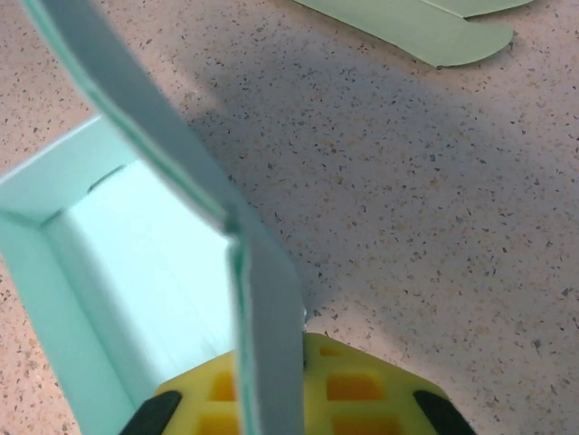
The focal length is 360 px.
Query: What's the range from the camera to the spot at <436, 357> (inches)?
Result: approximately 7.0 inches
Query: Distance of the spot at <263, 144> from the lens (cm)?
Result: approximately 22.7 centimeters
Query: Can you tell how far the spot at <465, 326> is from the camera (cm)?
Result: approximately 18.1 centimeters
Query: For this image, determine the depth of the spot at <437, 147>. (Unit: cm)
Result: approximately 21.2 centimeters
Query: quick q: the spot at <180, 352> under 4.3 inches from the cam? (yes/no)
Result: no
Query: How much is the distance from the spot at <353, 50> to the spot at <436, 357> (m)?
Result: approximately 0.198 meters
